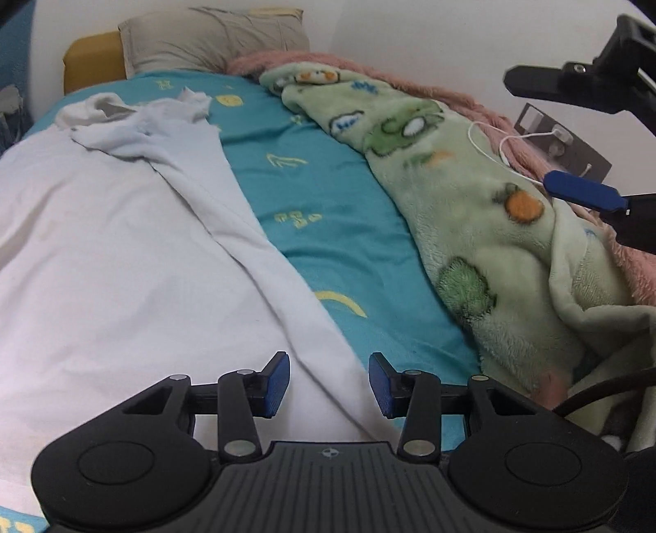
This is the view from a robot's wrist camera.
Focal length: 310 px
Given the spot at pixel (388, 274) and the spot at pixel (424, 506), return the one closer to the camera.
The spot at pixel (424, 506).
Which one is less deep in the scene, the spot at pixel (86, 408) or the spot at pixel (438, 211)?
The spot at pixel (86, 408).
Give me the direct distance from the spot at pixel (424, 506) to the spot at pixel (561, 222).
Roughly 31.9 cm.
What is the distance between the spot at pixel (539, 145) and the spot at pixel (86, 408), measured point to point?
Roughly 82.0 cm.
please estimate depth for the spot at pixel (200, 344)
Roughly 18.1 cm.
